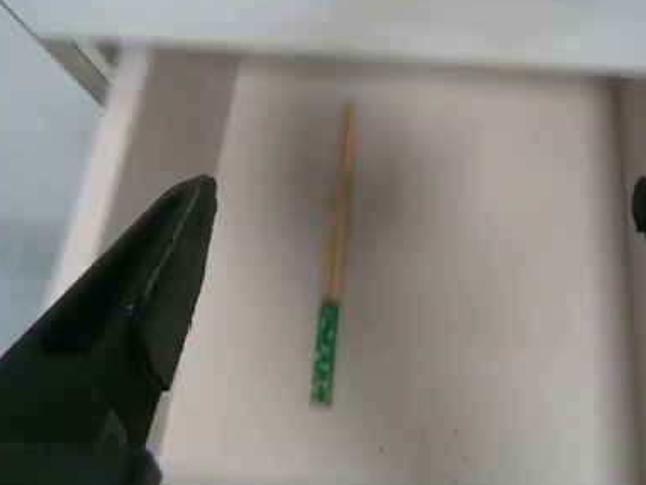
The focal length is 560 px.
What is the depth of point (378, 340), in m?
0.38
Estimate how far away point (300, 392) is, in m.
0.37
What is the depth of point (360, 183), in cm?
40.5
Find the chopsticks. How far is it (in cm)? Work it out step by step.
Pixel: (334, 268)
Edges: (320, 404), (351, 103)
Size in pixels = sqrt((351 - 320)^2 + (404 - 103)^2) = 303 px
Physical size ≈ 21.3 cm
Depth = focal length * physical size / size in pixels = 560 * 21.3 / 303 = 39.4 cm
